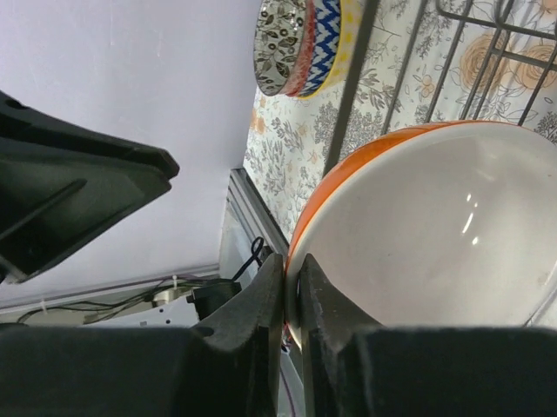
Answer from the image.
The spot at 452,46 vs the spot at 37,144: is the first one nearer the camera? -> no
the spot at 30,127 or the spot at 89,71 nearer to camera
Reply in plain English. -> The nearer one is the spot at 30,127.
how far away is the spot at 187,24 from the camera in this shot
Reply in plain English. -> Maybe 22.6 inches.
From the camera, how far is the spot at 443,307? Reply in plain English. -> Roughly 6.8 inches from the viewpoint.
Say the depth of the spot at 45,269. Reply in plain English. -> 7.1 inches from the camera.
